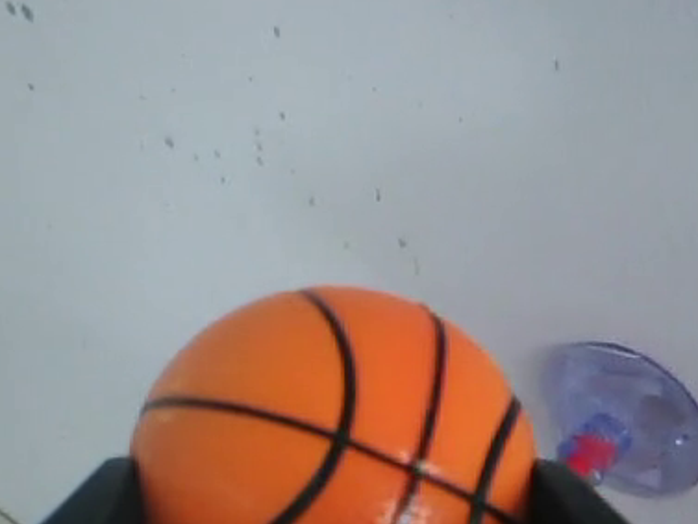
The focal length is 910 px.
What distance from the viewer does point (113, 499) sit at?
100mm

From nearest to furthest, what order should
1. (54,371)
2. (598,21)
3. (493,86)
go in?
(598,21) < (493,86) < (54,371)

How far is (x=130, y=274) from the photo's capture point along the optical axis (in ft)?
1.108

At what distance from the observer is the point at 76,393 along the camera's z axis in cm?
41.9

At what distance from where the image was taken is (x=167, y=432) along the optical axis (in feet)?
0.354

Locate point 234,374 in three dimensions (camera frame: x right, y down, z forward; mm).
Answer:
(-14, 13, 108)

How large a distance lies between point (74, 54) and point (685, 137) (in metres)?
0.203

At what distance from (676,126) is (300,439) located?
10.9 centimetres

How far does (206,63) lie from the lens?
25.8 cm

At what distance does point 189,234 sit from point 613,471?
15.5 centimetres

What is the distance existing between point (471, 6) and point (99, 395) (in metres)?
0.276

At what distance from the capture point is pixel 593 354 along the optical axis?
209mm

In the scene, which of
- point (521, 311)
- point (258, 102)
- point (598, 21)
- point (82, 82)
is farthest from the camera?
point (82, 82)

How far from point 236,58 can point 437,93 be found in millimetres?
67

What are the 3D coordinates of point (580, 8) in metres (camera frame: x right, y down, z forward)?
(0.044, -0.049, 0.177)

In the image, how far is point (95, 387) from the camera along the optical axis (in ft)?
1.323

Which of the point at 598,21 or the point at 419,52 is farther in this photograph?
the point at 419,52

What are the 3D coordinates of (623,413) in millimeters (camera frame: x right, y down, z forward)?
(62, 34, 207)

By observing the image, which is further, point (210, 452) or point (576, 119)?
point (576, 119)

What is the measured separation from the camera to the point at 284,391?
10.4 centimetres

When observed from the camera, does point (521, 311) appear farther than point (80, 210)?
No

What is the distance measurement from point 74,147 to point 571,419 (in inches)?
7.91

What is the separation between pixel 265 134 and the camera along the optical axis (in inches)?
9.99
